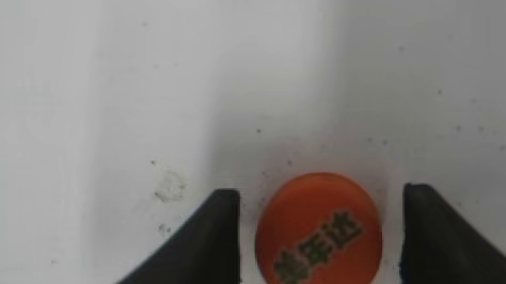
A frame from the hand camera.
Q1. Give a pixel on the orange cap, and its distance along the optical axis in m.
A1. [319, 239], 0.11 meters

